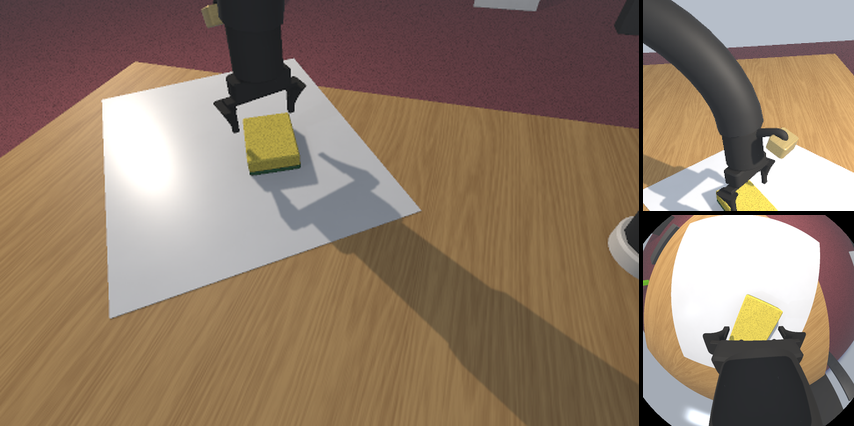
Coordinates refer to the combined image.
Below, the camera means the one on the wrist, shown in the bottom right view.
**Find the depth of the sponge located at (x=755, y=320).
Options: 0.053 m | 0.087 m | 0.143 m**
0.143 m

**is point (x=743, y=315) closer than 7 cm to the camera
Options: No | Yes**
No

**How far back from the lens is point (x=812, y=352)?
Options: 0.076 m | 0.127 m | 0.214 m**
0.214 m

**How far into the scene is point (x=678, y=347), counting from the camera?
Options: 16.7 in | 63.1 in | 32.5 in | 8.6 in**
8.6 in

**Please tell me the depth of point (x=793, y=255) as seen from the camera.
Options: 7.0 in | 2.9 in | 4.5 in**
4.5 in

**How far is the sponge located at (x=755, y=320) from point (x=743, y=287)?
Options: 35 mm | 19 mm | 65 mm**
65 mm

